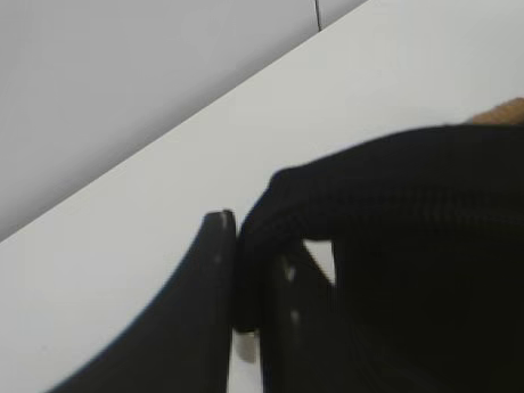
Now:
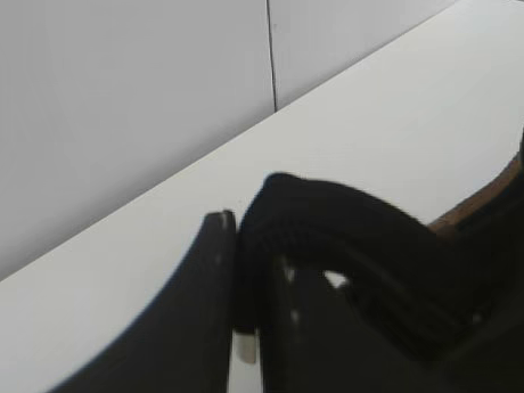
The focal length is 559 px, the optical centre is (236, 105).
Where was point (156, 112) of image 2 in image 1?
[195, 34]
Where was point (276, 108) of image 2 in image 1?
[319, 27]
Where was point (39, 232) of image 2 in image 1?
[88, 157]
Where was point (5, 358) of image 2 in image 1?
[64, 272]
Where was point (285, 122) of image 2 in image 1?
[328, 41]
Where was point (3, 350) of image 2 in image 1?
[62, 265]
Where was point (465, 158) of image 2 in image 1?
[522, 67]
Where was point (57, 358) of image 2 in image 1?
[113, 271]
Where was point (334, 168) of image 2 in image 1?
[381, 83]
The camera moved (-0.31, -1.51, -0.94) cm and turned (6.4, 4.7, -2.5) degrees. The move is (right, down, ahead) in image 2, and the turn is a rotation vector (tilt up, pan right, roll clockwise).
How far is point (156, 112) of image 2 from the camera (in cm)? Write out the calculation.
Same point in image 1: (195, 34)
Lens distortion: small
With the camera's turn undone = (195, 34) rotated by (-6.4, -4.7, 2.5) degrees = (151, 94)
Shift in y = 94 - 112 = -18 px
Pixels from centre = 94 - 105 = -11 px
Depth = (focal length * move down - pixels from centre * move ahead) / shift = (559 * (-1.51) - (-11) * (-0.94)) / (-18) = (-844.09 - 10.34) / (-18) = -854.43 / (-18) = 47.5 cm
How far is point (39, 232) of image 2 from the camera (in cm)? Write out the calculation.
Same point in image 1: (88, 157)
Lens distortion: small
With the camera's turn undone = (88, 157) rotated by (-6.4, -4.7, 2.5) degrees = (31, 215)
Shift in y = 215 - 232 = -17 px
Pixels from centre = 215 - 105 = 110 px
Depth = (focal length * move down - pixels from centre * move ahead) / shift = (559 * (-1.51) - 110 * (-0.94)) / (-17) = (-844.09 - (-103.4)) / (-17) = -740.69 / (-17) = 43.6 cm
